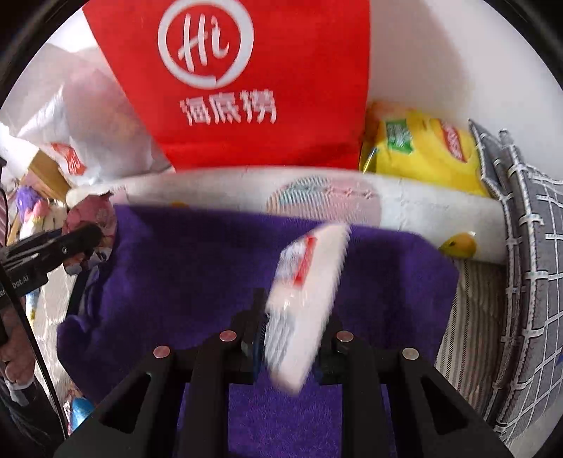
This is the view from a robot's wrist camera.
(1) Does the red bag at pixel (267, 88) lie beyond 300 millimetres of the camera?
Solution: No
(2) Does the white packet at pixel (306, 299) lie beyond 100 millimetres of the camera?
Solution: No
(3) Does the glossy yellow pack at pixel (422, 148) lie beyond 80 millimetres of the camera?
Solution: Yes
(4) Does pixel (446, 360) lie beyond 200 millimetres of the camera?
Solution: No
